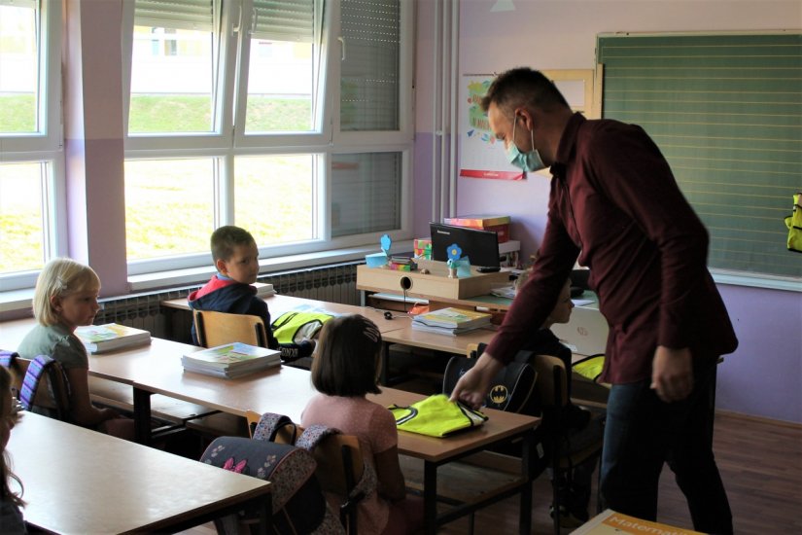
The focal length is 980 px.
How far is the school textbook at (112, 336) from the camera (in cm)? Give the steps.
Edge pixels: (81, 342), (149, 331)
Real size ~ 29.4 cm
Size in the image = sqrt((149 - 81)**2 + (342 - 331)**2) = 69 px
Distance from the camera = focal length * real size / size in the image = 980 * 29.4 / 69 = 417.6 cm
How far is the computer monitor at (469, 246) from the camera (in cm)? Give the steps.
Edge pixels: (430, 240), (499, 249)
Real size ~ 37.7 cm
Size in the image = sqrt((499 - 430)**2 + (249 - 240)**2) = 70 px
Distance from the camera = focal length * real size / size in the image = 980 * 37.7 / 70 = 527.8 cm
